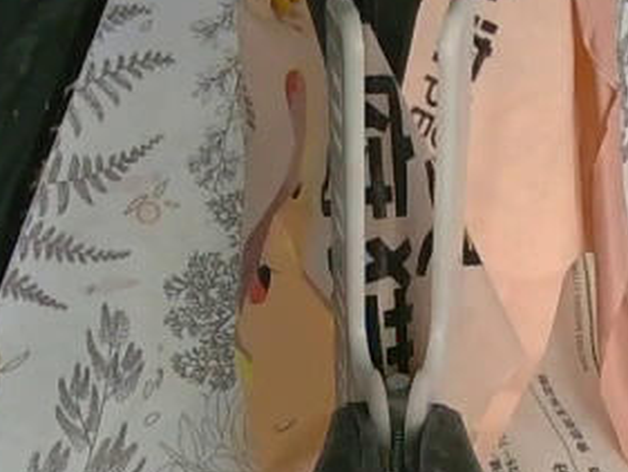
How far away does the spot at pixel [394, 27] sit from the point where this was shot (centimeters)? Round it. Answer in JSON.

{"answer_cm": 16}

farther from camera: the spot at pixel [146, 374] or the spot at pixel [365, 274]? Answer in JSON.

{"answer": "spot at pixel [146, 374]"}

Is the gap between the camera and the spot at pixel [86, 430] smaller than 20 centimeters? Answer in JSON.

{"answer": false}

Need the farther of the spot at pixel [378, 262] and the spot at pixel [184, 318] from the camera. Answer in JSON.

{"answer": "spot at pixel [184, 318]"}

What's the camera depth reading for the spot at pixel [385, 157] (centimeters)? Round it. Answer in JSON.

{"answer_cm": 17}

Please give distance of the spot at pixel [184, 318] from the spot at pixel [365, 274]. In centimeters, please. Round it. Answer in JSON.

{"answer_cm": 16}

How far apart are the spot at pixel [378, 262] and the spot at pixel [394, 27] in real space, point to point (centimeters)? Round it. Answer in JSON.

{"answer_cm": 4}

